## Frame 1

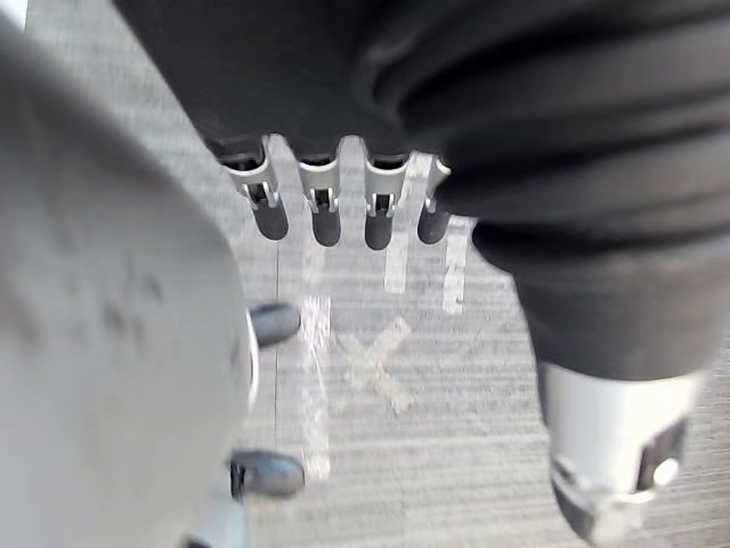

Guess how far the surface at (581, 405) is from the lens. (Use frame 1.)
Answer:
~0.071 m.
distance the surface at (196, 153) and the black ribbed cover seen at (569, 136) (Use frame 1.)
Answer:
~0.706 m.
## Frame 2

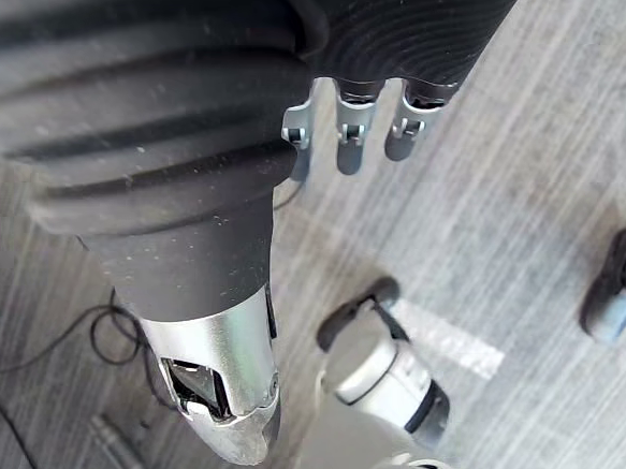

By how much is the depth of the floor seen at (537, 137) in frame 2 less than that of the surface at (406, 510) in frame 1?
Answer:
0.123 m.
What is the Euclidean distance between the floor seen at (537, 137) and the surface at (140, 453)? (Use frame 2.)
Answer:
~1.043 m.
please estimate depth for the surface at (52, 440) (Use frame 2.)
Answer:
~0.775 m.
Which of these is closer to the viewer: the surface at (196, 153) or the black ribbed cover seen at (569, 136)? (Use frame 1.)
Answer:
The black ribbed cover seen at (569, 136).
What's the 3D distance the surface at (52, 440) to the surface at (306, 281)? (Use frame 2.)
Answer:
~0.756 m.
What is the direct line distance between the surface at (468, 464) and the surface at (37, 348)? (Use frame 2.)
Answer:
~0.978 m.
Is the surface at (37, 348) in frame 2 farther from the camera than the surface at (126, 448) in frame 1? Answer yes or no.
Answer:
Yes.
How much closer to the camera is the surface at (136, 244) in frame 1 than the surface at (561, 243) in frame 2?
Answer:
0.458 m.
